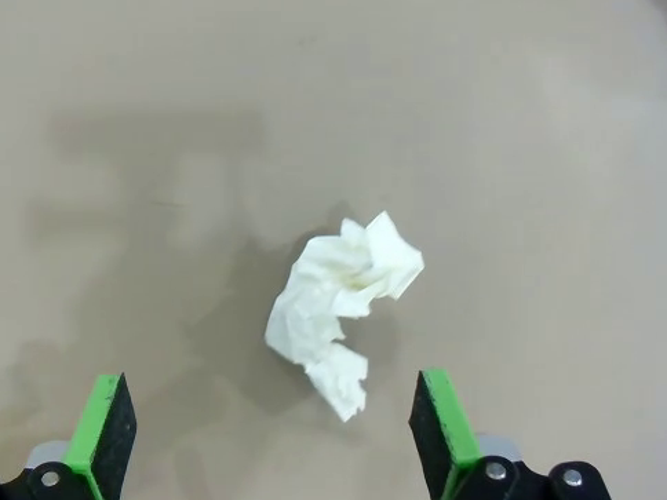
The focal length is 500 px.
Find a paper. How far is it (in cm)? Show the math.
Position in the image: (356, 266)
Endpoints: (309, 378), (378, 215)
Size in pixels = √((378 − 309)² + (378 − 215)²) = 177 px
True size ≈ 6.1 cm
Distance = focal length × true size ÷ size in pixels = 500 × 6.1 ÷ 177 = 17.2 cm
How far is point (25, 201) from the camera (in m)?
0.172
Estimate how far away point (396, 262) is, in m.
0.163
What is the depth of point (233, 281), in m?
0.191
